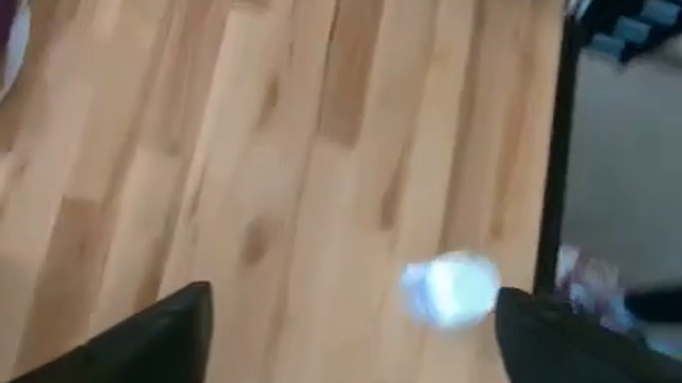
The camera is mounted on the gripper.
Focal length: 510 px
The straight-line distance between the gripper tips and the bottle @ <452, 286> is 26.4 centimetres.
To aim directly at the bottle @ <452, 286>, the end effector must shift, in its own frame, down.
